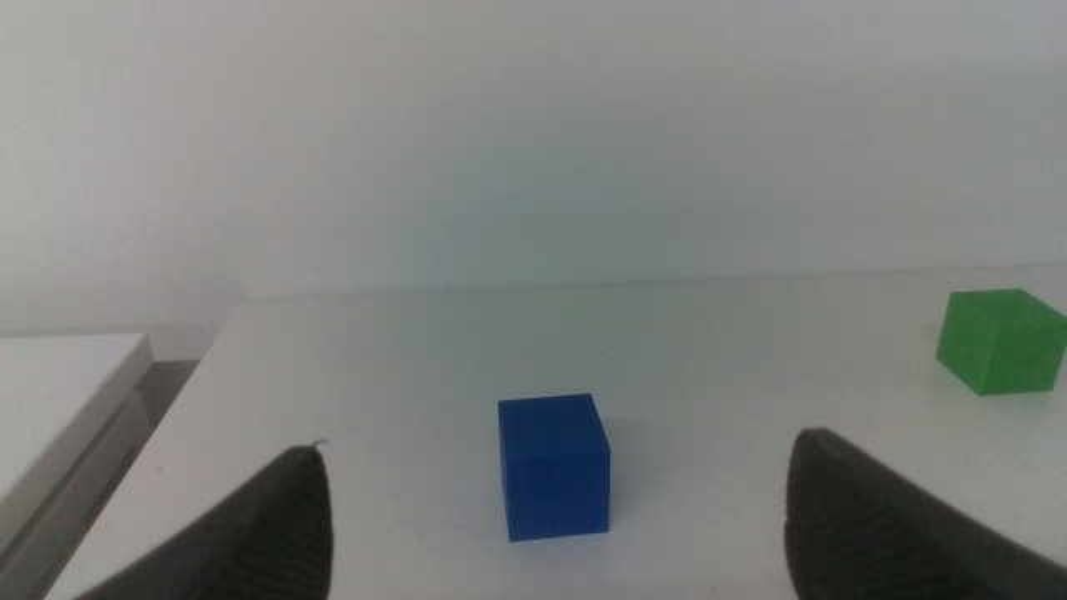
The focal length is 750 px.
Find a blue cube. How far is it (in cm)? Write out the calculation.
Pixel: (551, 464)
Endpoints: (550, 397), (562, 535)
Span in the image = sqrt((562 - 550)^2 + (535 - 397)^2) = 139 px
True span ≈ 6.8 cm
Depth = focal length * true span / span in the image = 750 * 6.8 / 139 = 36.7 cm
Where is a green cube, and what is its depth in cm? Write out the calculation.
Pixel: (999, 340)
Endpoints: (1001, 290), (1001, 394)
Span in the image = 394 - 290 = 104 px
True span ≈ 6.7 cm
Depth = focal length * true span / span in the image = 750 * 6.7 / 104 = 48.3 cm
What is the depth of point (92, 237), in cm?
61.0
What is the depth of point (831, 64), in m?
0.576
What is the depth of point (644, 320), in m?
0.584
